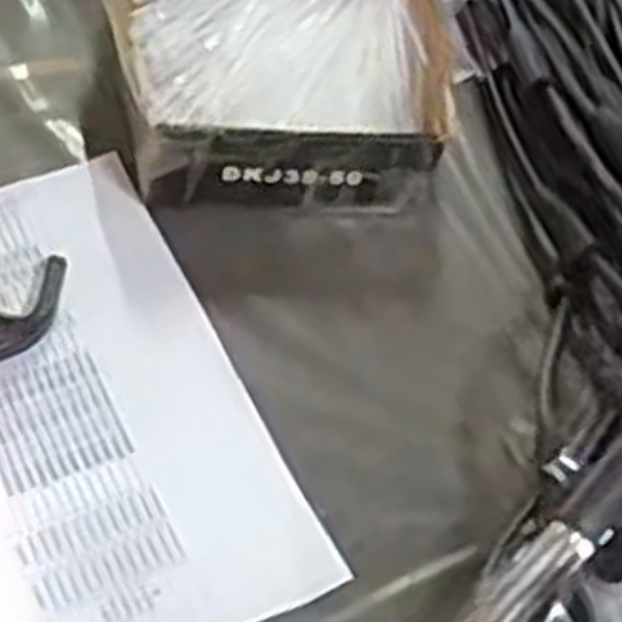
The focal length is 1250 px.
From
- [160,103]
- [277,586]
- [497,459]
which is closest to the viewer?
[277,586]

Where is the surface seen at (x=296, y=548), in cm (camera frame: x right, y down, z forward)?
(-0.7, 11.4, 60.4)

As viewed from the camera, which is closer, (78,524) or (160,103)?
(78,524)

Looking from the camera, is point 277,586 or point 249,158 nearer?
point 277,586

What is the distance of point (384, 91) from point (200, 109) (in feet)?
0.371

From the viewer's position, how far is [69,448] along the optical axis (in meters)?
0.625

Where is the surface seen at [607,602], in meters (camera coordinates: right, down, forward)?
(0.133, 0.131, 0.580)

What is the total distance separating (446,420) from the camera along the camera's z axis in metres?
0.668

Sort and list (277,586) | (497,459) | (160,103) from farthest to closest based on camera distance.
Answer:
(160,103), (497,459), (277,586)

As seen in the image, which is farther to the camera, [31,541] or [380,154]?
[380,154]

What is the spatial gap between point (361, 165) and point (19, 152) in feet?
0.664

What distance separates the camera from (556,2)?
0.848m

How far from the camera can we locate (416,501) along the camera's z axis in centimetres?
63.3

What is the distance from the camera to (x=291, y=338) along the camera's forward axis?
0.681m

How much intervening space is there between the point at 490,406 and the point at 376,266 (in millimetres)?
103

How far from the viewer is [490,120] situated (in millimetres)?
791

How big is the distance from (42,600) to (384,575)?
0.529 feet

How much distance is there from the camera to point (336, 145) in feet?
2.303

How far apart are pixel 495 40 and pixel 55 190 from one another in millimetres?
304

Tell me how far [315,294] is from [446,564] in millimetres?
170

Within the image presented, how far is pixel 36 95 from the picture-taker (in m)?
0.755

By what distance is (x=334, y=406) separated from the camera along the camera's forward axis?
0.659 m

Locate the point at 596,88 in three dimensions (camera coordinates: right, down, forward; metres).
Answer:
(0.172, -0.135, 0.771)
